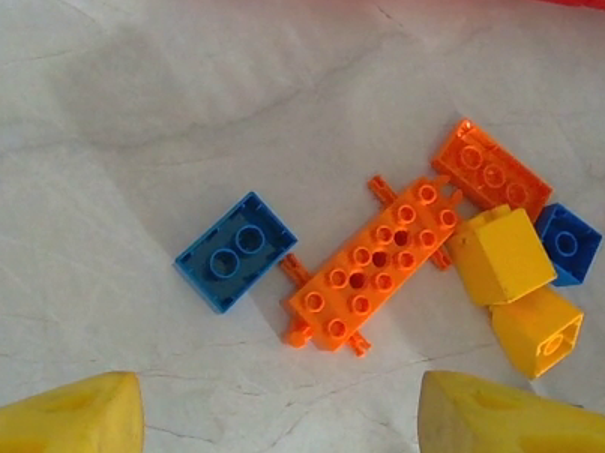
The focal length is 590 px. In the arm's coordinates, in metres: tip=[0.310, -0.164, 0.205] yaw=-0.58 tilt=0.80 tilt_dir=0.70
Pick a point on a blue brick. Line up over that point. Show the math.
Blue brick: at (245, 243)
Going straight down, the gripper lands at: (164, 380)
Gap right in the picture ≈ 0.032 m
Gap up in the picture ≈ 0.060 m
Picture right, in the arm's axes = (cos(yaw), sin(yaw)) = (cos(-0.58), sin(-0.58)) = (0.836, -0.548)
Picture up, in the arm's axes = (-sin(yaw), cos(yaw)) = (0.548, 0.836)
Move = gap right × picture right + gap up × picture up = 0.032 × (0.836, -0.548) + 0.060 × (0.548, 0.836) = (0.060, 0.033) m
Target = tip + move = (0.310, -0.164) + (0.060, 0.033) = (0.370, -0.131) m
Length of the move = √(0.060² + 0.033²) = 0.068 m
Already lined up (within 0.02 m)? 0.068 ≥ 0.02, so no
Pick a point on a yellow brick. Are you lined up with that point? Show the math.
Yellow brick: at (499, 255)
Going straight down, the gripper lands at: (164, 380)
Gap right in the picture ≈ 0.154 m
Gap up in the picture ≈ 0.055 m
Picture right, in the arm's axes = (cos(yaw), sin(yaw)) = (cos(-0.58), sin(-0.58)) = (0.836, -0.548)
Picture up, in the arm's axes = (-sin(yaw), cos(yaw)) = (0.548, 0.836)
Move = gap right × picture right + gap up × picture up = 0.154 × (0.836, -0.548) + 0.055 × (0.548, 0.836) = (0.159, -0.038) m
Target = tip + move = (0.310, -0.164) + (0.159, -0.038) = (0.469, -0.202) m
Length of the move = √(0.159² + (-0.038)²) = 0.163 m
Lined up (within 0.02 m)? 0.163 ≥ 0.02, so no
